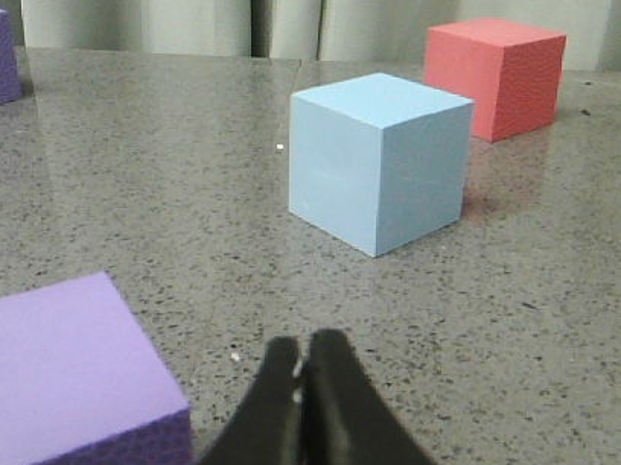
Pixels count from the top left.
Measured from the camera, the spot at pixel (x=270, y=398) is 0.094 meters away.
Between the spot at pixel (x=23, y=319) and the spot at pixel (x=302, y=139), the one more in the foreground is the spot at pixel (x=23, y=319).
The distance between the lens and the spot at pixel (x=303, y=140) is 0.345 meters.
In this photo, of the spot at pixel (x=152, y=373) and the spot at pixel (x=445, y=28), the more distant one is the spot at pixel (x=445, y=28).
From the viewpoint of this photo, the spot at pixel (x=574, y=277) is 0.321 meters away.
